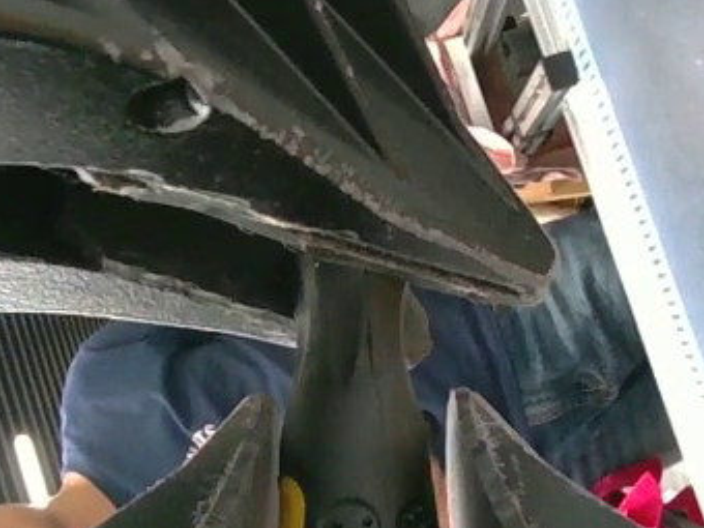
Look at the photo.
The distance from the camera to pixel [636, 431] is 1113 millimeters.
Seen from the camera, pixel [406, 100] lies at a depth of 143 millimeters.
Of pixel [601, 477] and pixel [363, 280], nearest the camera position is pixel [363, 280].
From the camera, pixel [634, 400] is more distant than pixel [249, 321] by 969 millimeters.
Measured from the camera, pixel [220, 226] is 127 millimeters away.
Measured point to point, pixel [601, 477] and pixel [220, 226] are 1083 millimeters apart.
